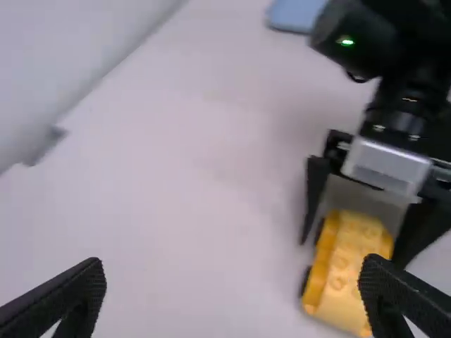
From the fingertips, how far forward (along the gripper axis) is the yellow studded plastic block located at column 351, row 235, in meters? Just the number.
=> 0.106
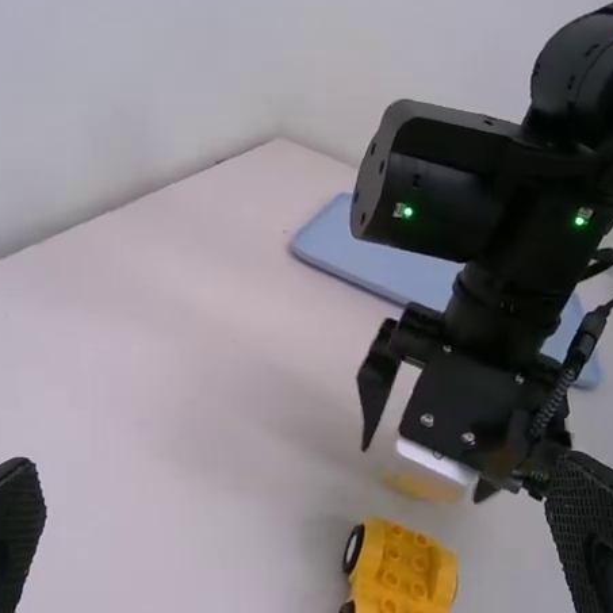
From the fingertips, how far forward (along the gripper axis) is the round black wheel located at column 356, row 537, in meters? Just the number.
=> 0.146
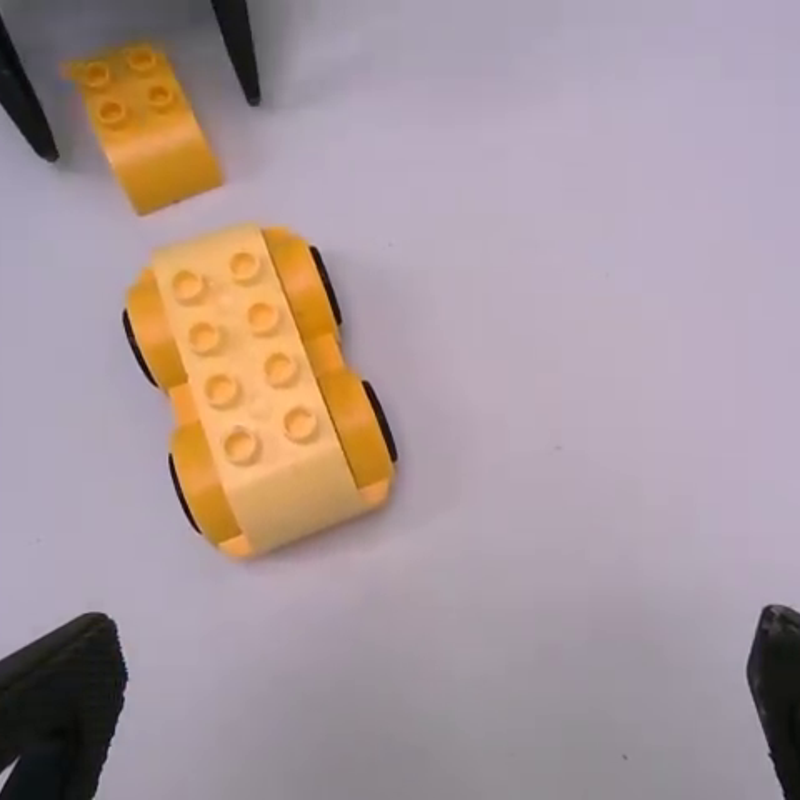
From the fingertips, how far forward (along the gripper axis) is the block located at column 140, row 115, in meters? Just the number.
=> 0.167
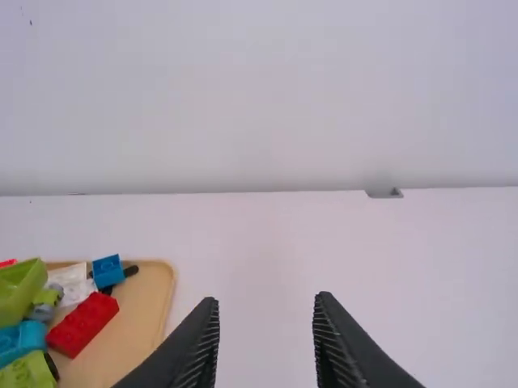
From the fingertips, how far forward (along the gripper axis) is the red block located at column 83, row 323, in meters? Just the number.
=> 0.161
